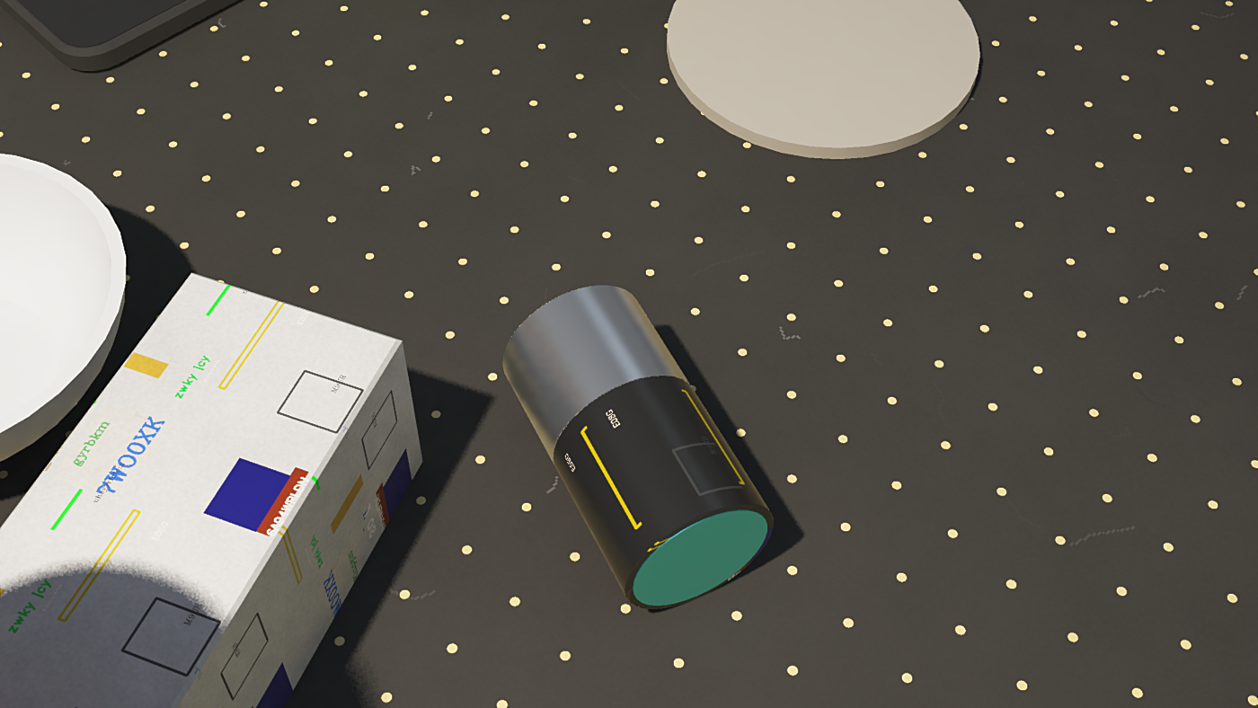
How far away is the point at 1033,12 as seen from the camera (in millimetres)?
422

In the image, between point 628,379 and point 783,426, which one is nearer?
point 628,379

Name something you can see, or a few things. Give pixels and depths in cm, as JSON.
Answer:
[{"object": "battery", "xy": [635, 447], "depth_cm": 29.1}]

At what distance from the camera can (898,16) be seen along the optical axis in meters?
0.414

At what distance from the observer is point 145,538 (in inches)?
10.36

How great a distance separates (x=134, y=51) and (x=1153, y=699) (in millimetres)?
300

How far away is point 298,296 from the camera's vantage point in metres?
0.355

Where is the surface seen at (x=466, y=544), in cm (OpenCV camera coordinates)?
(-3.4, 4.0, 31.4)

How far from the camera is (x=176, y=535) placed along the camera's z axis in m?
0.264

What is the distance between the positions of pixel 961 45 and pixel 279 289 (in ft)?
0.635

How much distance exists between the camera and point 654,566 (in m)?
0.287

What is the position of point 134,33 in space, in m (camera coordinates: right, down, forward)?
(-0.132, -0.086, 0.400)

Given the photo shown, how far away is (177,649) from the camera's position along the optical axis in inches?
9.86

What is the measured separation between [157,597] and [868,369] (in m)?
0.166

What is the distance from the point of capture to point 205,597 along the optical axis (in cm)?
25.6

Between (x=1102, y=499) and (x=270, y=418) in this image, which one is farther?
(x=1102, y=499)

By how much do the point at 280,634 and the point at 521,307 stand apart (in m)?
0.106

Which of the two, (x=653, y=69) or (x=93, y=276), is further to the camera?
(x=653, y=69)
